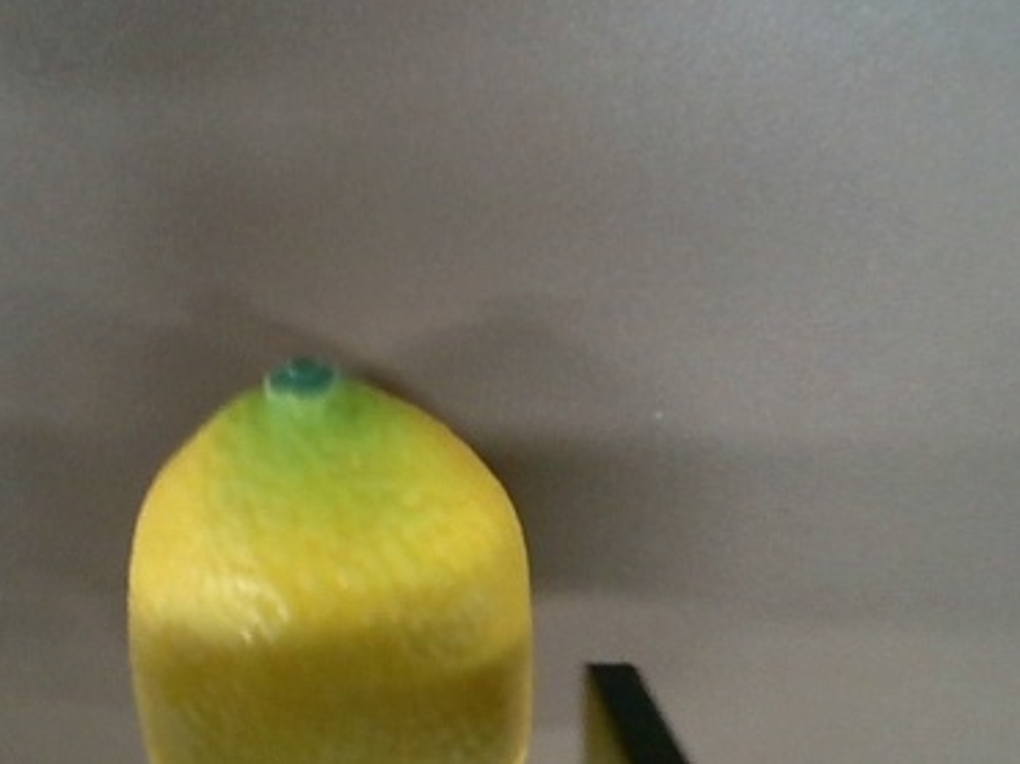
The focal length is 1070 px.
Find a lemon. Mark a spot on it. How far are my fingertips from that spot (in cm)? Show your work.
Where the fingertips would meet: at (284, 685), depth ≈ 16.4 cm
Lemon: at (326, 580), depth ≈ 13.3 cm
Forward = object depth - fingertip depth = 13.3 - 16.4 = -3.1 cm
Right of the fingertips ≈ 0.7 cm
Down from the fingertips ≈ -2.4 cm
Distance = √(forward² + right² + down²) = √((-3.1)² + 0.7² + (-2.4)²) = 4.0 cm
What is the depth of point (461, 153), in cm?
15.7
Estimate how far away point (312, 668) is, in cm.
13.4
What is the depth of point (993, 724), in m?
0.181
